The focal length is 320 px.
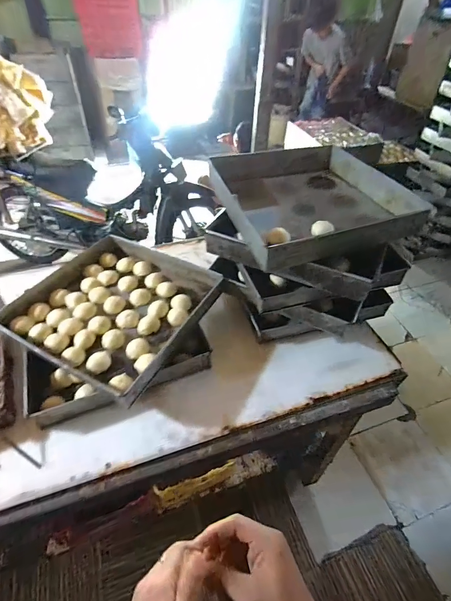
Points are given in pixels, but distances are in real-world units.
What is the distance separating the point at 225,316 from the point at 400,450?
1275 millimetres

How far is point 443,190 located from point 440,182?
0.194 ft

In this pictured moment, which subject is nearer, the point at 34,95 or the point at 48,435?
the point at 48,435

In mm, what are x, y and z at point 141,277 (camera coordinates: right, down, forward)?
(-242, -65, 922)

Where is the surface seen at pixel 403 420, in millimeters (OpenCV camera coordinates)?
(897, 605, 1624)

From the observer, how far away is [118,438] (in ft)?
2.277

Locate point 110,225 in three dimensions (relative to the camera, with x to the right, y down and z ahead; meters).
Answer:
(-0.814, -0.531, 2.270)

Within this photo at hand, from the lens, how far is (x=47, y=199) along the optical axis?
2.160 metres

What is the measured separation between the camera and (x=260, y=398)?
2.518 ft

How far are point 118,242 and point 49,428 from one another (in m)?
0.535

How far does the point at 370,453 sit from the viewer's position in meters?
1.542

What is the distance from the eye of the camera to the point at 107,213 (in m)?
2.241

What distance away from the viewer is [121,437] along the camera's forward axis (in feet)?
2.279

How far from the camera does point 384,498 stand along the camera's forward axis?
4.790 ft

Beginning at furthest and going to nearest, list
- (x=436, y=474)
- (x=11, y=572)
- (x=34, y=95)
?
1. (x=34, y=95)
2. (x=436, y=474)
3. (x=11, y=572)

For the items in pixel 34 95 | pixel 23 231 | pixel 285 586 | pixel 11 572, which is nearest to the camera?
pixel 285 586

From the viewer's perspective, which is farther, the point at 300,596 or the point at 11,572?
the point at 11,572

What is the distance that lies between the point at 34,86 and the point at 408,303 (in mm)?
2813

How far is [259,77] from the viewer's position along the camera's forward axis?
6.131 ft

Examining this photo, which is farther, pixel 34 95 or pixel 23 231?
pixel 23 231

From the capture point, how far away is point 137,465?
666 millimetres

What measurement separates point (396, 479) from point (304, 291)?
1.280 meters

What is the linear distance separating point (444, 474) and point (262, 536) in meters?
1.571
